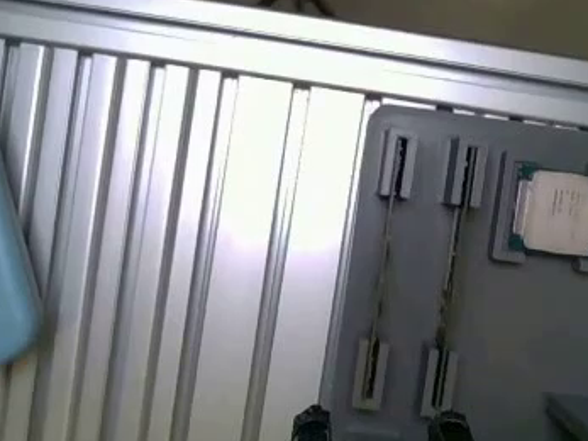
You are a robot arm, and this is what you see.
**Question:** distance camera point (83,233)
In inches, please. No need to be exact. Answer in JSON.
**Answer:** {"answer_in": 14}

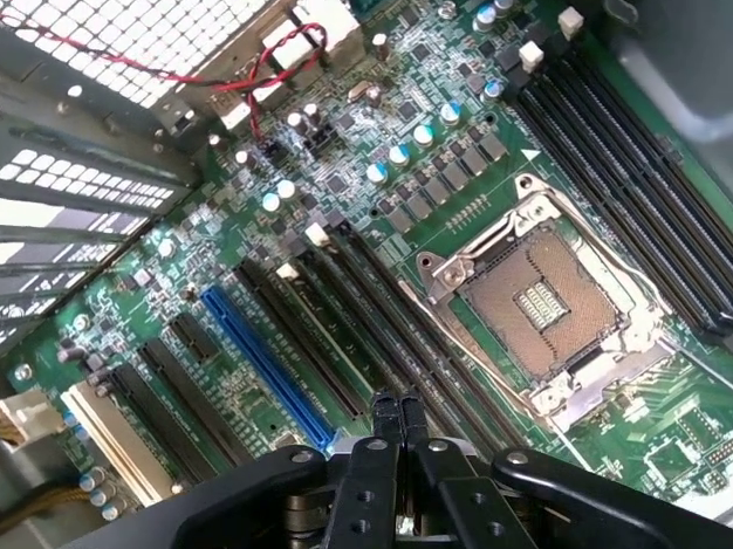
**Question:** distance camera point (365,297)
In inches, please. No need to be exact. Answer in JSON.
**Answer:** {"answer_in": 8}

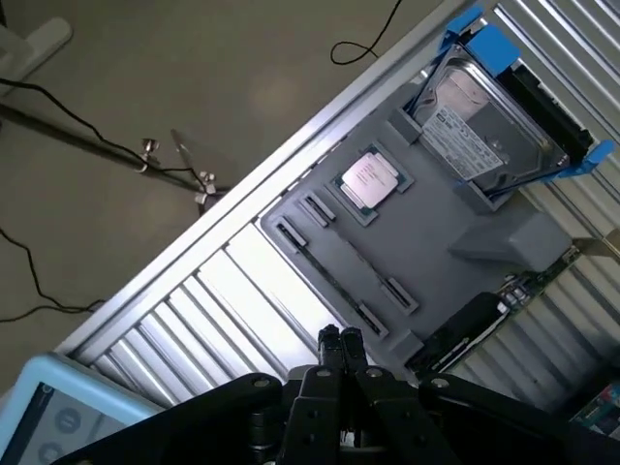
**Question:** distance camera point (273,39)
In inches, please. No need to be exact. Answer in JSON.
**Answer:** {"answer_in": 49}

